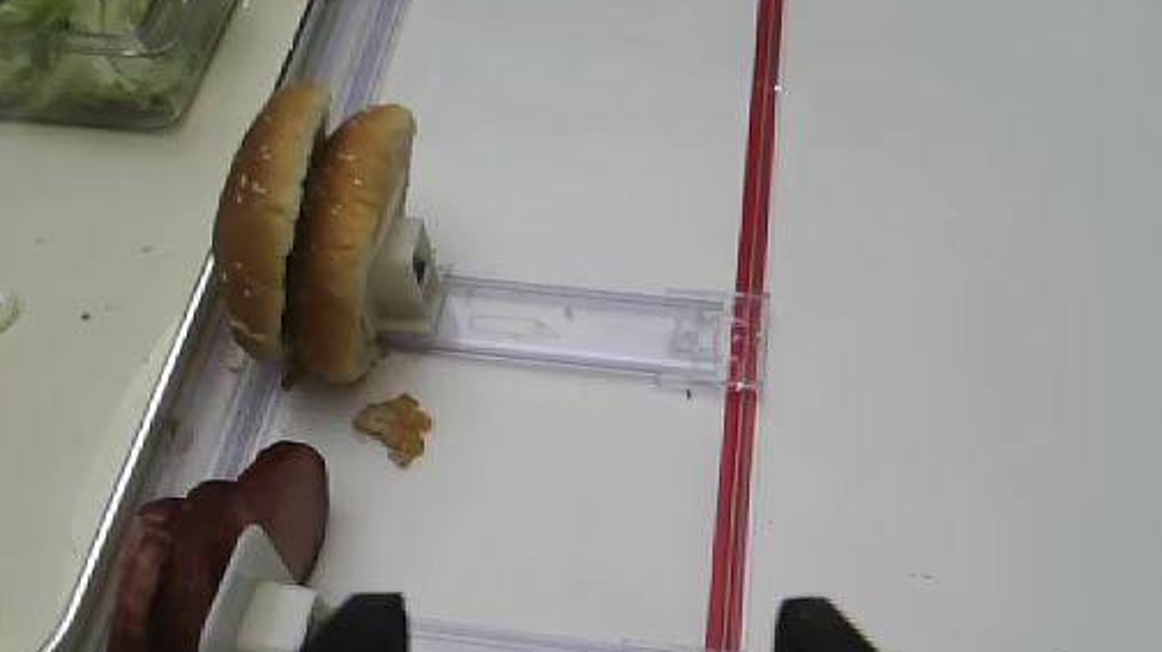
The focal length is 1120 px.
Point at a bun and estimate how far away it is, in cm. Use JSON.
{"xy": [261, 194], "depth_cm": 31.1}
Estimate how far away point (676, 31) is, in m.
0.478
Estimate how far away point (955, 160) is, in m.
0.437
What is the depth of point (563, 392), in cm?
38.3
